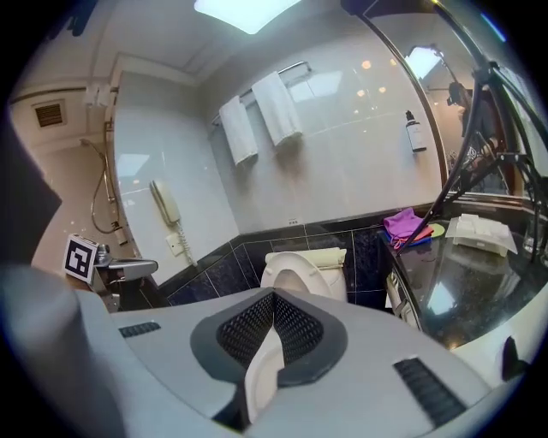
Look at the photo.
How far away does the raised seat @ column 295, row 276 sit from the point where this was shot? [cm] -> Approx. 51.4 cm
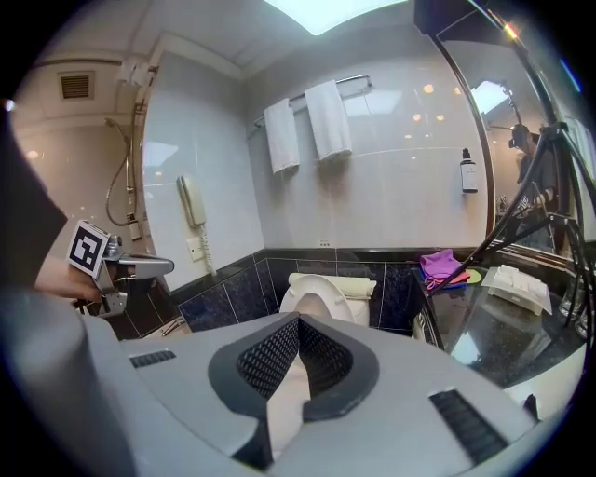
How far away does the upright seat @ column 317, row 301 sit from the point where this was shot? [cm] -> Approx. 53.9 cm
